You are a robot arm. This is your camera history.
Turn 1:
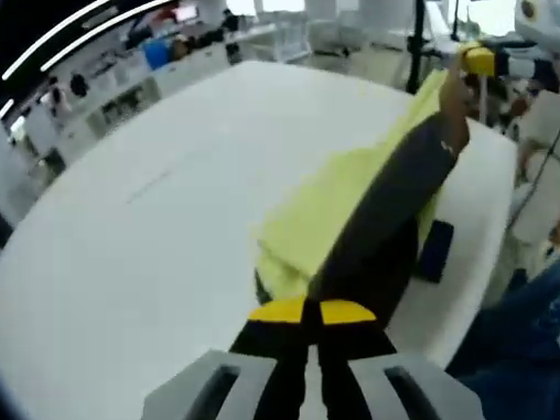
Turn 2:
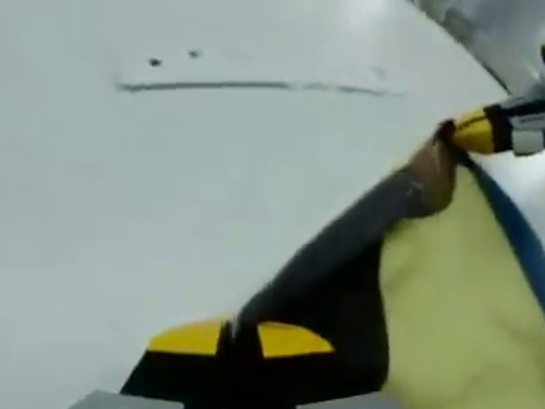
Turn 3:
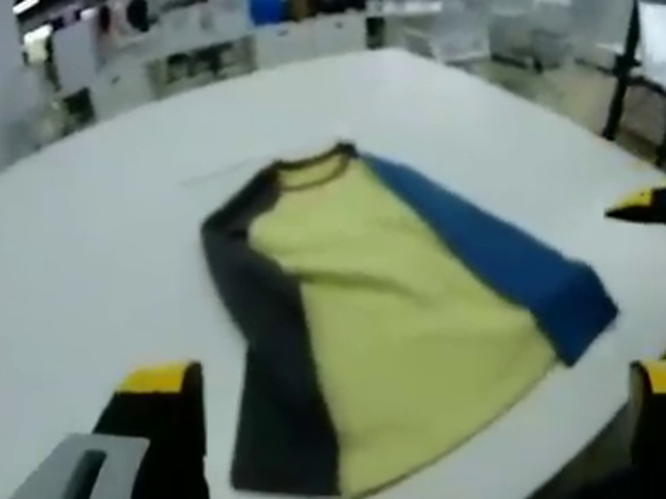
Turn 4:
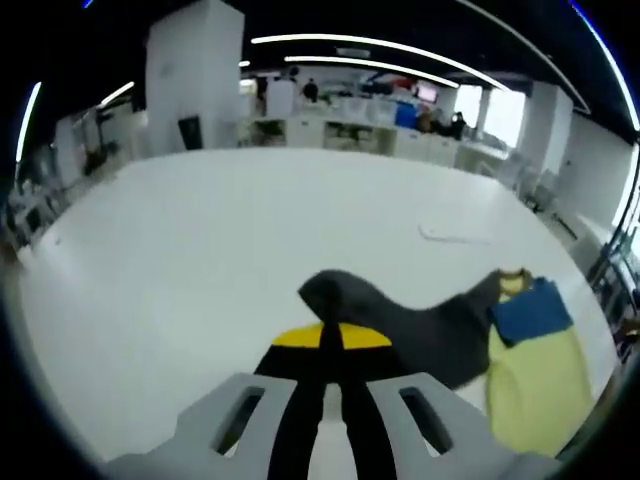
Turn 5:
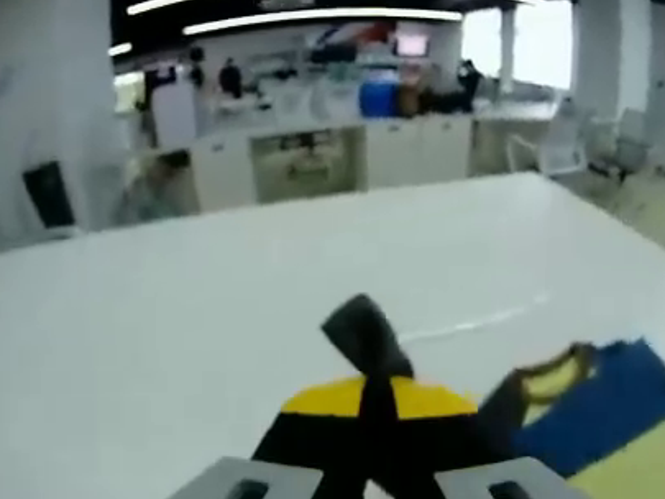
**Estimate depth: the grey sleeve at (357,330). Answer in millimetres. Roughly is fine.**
126 millimeters

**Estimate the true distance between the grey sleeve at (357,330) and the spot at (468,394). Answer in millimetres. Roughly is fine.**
345 millimeters

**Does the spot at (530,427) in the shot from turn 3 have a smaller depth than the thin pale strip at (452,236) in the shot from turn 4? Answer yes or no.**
yes

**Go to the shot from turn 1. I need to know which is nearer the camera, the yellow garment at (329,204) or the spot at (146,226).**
the yellow garment at (329,204)

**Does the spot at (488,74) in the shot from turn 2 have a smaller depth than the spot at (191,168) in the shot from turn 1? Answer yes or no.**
no

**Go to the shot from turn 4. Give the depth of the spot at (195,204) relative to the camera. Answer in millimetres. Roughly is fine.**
494 millimeters

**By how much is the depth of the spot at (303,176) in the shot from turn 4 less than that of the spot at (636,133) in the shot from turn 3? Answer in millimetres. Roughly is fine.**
1137 millimeters

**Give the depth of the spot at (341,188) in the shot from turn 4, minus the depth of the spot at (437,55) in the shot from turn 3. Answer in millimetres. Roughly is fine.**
-1376 millimeters

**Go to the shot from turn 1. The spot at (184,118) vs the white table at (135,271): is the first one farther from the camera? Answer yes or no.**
yes

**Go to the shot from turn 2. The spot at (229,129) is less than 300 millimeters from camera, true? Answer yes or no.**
yes

